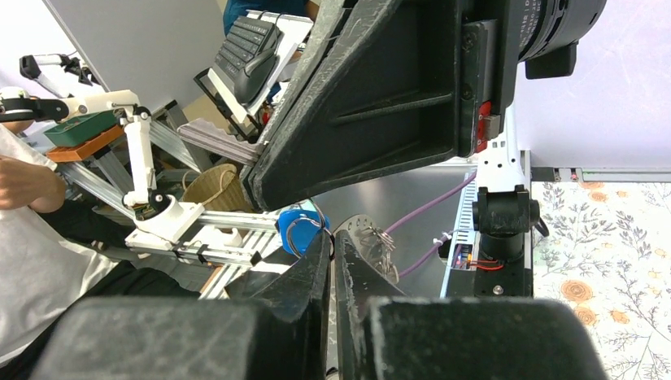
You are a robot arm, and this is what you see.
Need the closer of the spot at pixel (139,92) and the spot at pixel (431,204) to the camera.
spot at pixel (431,204)
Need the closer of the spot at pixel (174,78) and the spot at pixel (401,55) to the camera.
spot at pixel (401,55)
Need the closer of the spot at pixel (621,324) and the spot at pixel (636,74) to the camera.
spot at pixel (621,324)
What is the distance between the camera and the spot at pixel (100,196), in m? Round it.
2.00
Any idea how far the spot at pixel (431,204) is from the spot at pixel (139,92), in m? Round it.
1.87
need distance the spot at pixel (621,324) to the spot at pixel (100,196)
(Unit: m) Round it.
2.32
